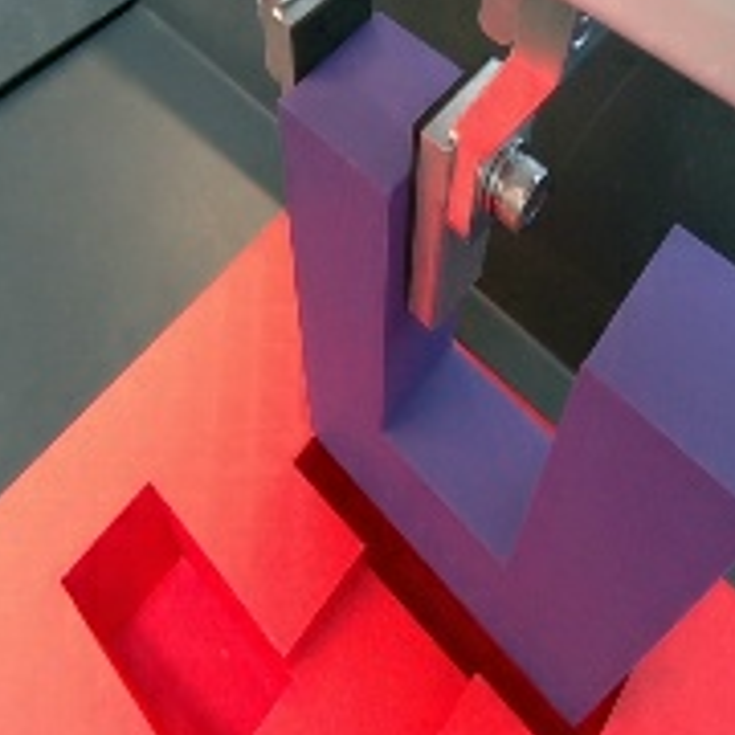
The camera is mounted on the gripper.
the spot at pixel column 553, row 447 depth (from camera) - 122 mm
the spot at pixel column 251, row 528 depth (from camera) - 194 mm
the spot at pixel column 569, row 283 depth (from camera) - 269 mm
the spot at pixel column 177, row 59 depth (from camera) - 378 mm
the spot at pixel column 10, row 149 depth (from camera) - 345 mm
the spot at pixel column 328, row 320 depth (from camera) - 164 mm
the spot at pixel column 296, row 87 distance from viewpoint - 133 mm
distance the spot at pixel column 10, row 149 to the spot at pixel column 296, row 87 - 285 mm
